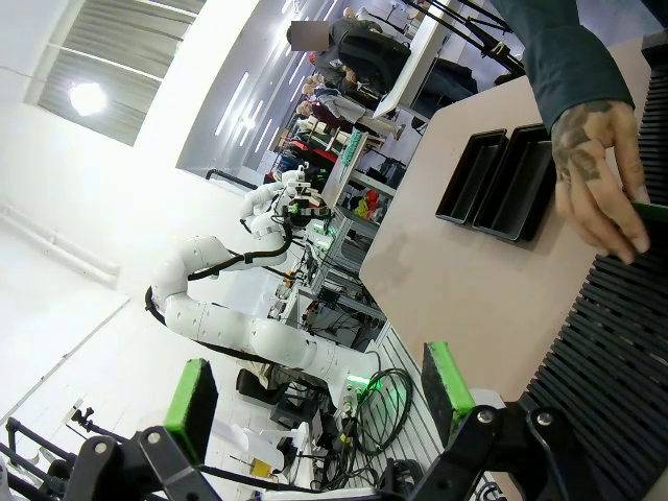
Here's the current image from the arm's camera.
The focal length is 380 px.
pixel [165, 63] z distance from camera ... 3.6 metres
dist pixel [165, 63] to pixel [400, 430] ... 4.4 metres
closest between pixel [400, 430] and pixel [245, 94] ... Pixel [400, 430]
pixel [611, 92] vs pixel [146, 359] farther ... Pixel [146, 359]
